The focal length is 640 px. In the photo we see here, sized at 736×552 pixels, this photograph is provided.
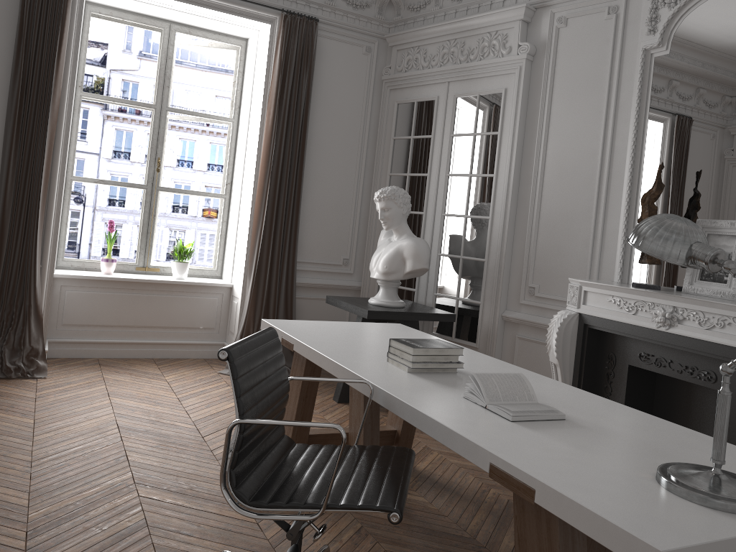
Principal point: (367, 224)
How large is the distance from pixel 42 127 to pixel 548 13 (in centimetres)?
386

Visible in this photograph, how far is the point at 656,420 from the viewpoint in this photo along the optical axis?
88.4 inches

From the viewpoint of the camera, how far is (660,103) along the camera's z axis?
3.99 meters

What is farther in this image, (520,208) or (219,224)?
(219,224)

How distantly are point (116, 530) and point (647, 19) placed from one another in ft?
13.5

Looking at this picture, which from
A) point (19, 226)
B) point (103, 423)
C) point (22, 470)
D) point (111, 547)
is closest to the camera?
point (111, 547)

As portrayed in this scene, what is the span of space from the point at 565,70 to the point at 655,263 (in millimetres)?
1677

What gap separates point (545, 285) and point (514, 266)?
0.30 m

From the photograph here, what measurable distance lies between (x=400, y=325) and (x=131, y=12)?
3.85 metres

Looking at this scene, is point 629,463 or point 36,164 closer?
point 629,463

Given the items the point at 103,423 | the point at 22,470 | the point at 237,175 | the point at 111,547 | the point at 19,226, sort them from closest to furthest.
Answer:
1. the point at 111,547
2. the point at 22,470
3. the point at 103,423
4. the point at 19,226
5. the point at 237,175

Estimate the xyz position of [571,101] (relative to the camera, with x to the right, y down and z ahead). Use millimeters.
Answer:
(1464, -885, 4582)

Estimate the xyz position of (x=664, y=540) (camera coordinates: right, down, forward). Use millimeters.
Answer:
(597, 638, 1280)

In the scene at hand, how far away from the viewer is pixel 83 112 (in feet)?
26.6

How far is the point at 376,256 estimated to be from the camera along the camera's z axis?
16.0 ft

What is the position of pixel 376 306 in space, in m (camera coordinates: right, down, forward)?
(0.06, 0.61, 4.74)

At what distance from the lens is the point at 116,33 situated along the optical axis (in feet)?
27.1

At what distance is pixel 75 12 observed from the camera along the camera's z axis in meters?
4.82

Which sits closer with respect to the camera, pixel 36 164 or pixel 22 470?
pixel 22 470

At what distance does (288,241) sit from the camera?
560cm

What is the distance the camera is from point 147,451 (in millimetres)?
3411

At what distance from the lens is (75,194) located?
26.6 ft

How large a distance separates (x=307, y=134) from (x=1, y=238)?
254cm
